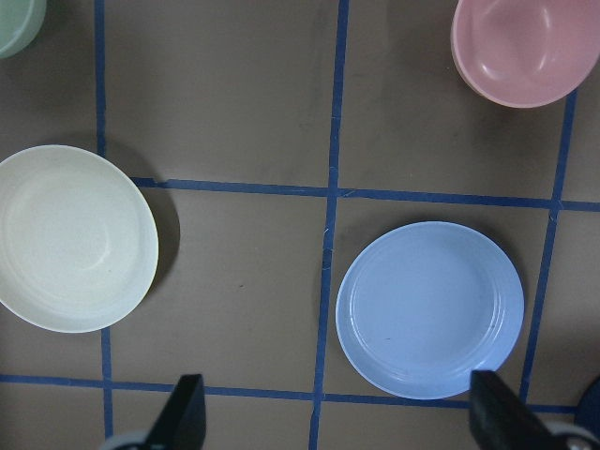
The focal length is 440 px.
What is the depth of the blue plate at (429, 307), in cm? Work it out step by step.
Physical size ≈ 20.2 cm
Opposite edges: (352, 364), (505, 255)
Size in the image = √((505 - 352)² + (364 - 255)²) = 188 px
Depth = focal length · physical size / size in the image = 440 · 20.2 / 188 = 47.3 cm
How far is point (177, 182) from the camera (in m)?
0.467
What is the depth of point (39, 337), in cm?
50.2
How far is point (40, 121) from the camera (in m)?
0.457
